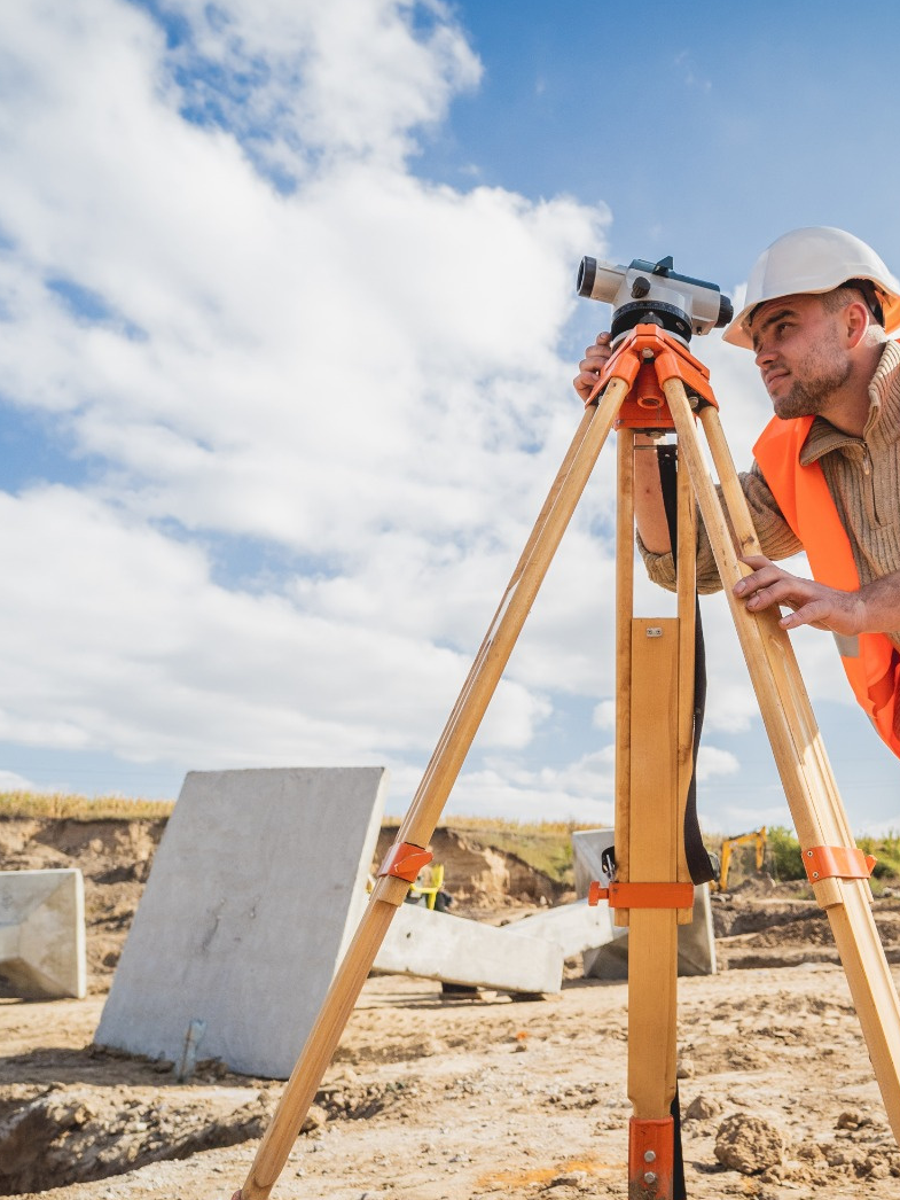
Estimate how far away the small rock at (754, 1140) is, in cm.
272.3
